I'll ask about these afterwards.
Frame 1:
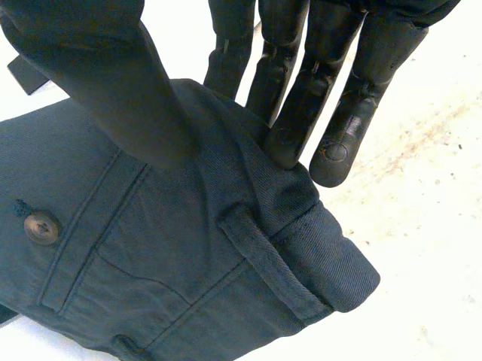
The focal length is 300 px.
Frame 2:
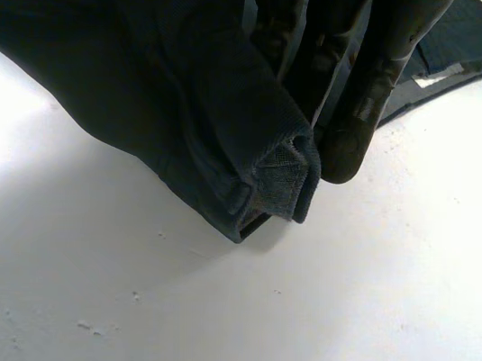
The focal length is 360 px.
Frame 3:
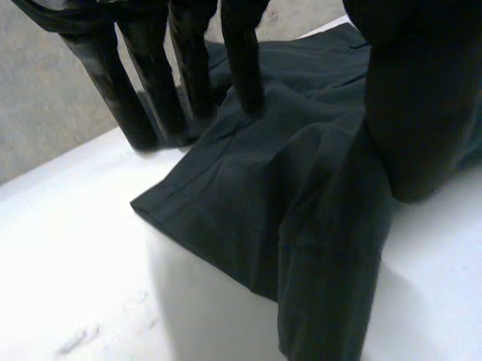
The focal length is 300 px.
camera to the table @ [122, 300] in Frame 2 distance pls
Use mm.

About 115 mm from the camera.

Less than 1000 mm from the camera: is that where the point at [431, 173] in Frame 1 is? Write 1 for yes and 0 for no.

1

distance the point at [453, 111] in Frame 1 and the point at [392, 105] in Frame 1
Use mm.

roughly 115 mm

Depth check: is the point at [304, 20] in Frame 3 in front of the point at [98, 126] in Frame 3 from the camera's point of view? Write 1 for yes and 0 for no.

0

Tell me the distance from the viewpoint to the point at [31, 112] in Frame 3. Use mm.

I'd say 601 mm.

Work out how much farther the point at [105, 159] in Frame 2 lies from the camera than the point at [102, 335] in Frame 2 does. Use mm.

About 24 mm further away.

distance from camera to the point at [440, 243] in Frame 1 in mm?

573 mm, roughly.

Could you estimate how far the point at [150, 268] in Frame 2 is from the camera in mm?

It's 122 mm away.

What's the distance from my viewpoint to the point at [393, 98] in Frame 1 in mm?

664 mm from the camera.

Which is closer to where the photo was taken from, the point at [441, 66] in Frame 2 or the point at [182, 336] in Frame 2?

It looks like the point at [182, 336] in Frame 2 is nearer.

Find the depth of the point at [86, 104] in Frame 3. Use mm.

That's 636 mm.

